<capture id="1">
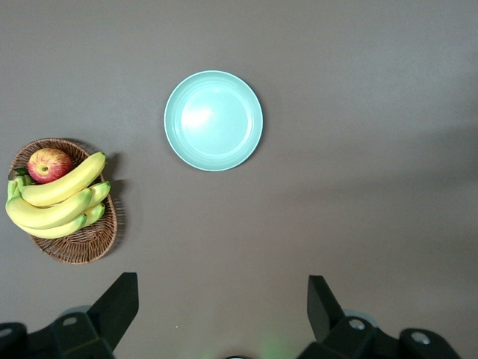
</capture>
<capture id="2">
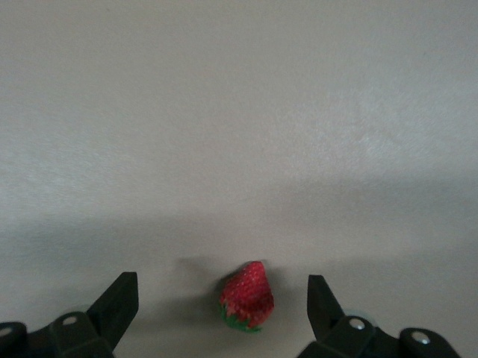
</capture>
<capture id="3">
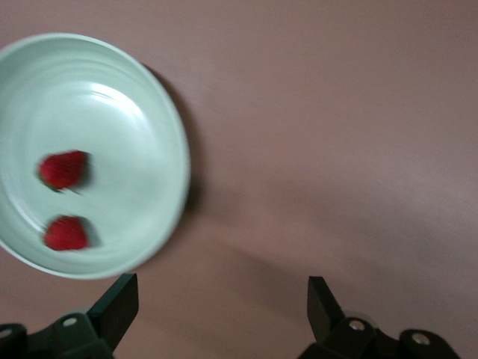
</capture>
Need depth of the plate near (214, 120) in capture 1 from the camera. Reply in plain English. Judging by eye, the plate near (214, 120) in capture 1 is 0.597 metres from the camera.
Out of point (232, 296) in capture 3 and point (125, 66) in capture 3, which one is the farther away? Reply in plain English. Between point (125, 66) in capture 3 and point (232, 296) in capture 3, the one that lies farther from the camera is point (232, 296) in capture 3.
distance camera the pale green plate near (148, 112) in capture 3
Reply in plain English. The depth of the pale green plate near (148, 112) in capture 3 is 0.238 metres.
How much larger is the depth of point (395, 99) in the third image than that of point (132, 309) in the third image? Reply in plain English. Compared with point (132, 309) in the third image, point (395, 99) in the third image is farther from the lens by 0.083 metres.
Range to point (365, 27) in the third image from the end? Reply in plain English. From where the picture was taken, point (365, 27) in the third image from the end is about 0.565 metres away.
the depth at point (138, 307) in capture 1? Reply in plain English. The distance between the lens and point (138, 307) in capture 1 is 0.152 metres.
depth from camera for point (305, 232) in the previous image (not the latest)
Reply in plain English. From the lens, point (305, 232) in the previous image (not the latest) is about 0.181 metres away.
